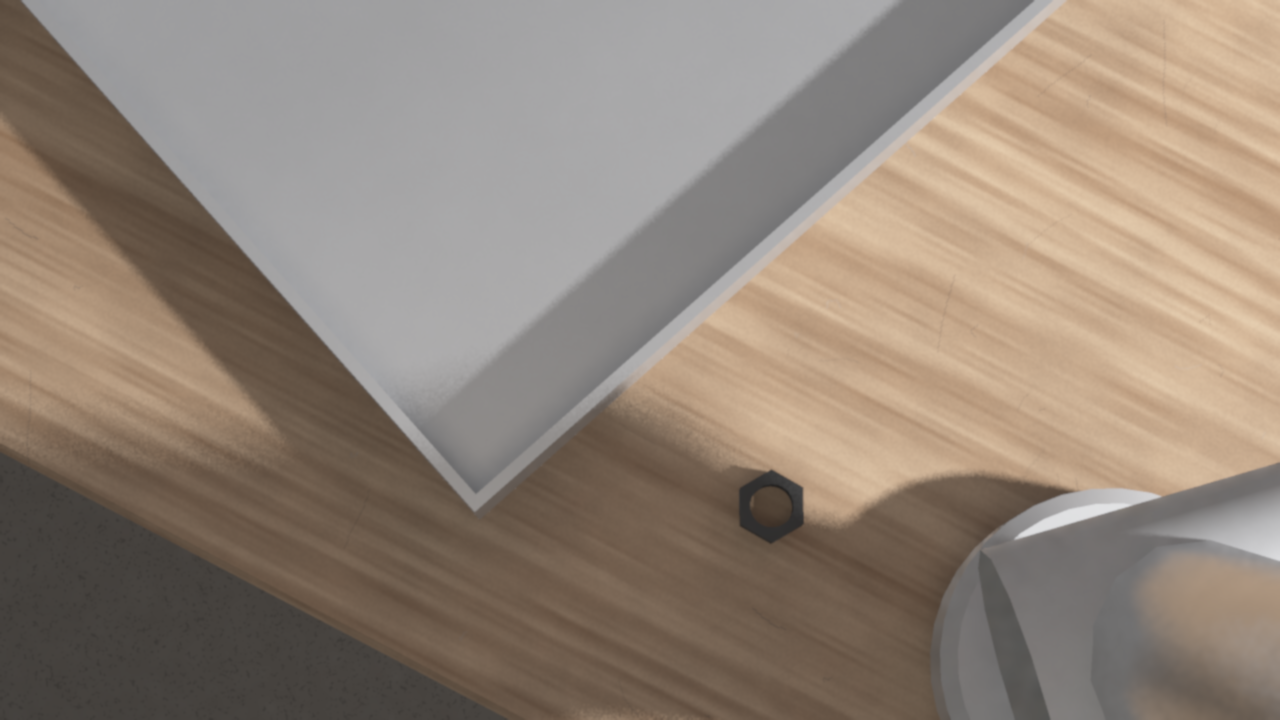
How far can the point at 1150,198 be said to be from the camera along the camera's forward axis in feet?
2.867

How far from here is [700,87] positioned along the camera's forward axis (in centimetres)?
87.4

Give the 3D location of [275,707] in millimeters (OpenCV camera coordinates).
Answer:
(-158, 151, 1472)

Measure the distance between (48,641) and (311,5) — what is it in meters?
0.660

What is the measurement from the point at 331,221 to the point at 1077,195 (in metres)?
0.192

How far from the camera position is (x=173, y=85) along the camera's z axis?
34.38 inches

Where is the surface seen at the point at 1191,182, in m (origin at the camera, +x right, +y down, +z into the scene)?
(0.142, -0.046, 0.874)

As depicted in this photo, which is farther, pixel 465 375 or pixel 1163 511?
pixel 465 375

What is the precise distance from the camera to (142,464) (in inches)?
34.06

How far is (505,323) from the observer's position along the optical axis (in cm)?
86.7

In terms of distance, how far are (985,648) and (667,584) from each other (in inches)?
3.40

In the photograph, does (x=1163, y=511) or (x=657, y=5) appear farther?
(x=657, y=5)

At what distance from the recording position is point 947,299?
0.871 m

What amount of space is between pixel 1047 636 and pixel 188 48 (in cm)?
29.9

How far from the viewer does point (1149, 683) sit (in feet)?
2.089

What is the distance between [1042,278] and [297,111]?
19.6 centimetres

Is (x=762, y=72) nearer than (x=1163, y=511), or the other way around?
(x=1163, y=511)

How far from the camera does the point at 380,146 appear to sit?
872 millimetres

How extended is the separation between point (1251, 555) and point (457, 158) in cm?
28.2

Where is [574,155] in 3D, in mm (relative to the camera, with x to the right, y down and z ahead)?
(-17, -53, 872)

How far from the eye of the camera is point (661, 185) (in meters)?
0.871
